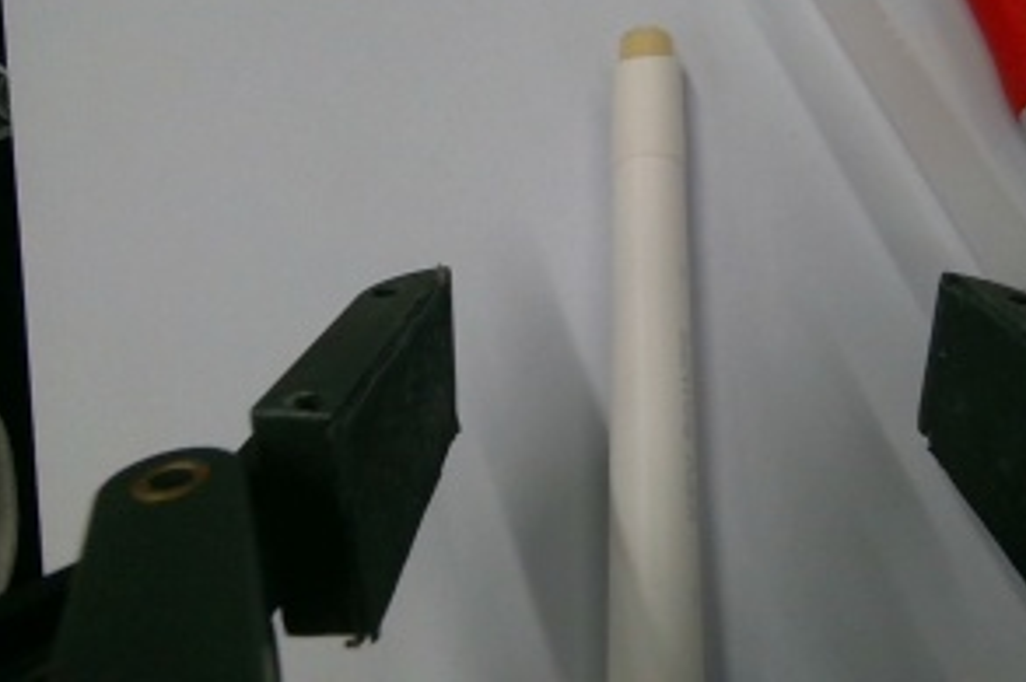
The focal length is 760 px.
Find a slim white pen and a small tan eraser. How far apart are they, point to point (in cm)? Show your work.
Slim white pen: pixel (656, 624), depth ≈ 10.1 cm
Small tan eraser: pixel (646, 43), depth ≈ 13.7 cm
Difference across the image ≈ 8.8 cm
Depth difference = 13.7 - 10.1 = 3.6 cm
Distance = √(difference across the image² + depth difference²) = √(8.8² + 3.6²) = 9.5 cm
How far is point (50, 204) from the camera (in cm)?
15.6
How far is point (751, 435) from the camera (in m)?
0.118
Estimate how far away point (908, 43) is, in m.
0.142
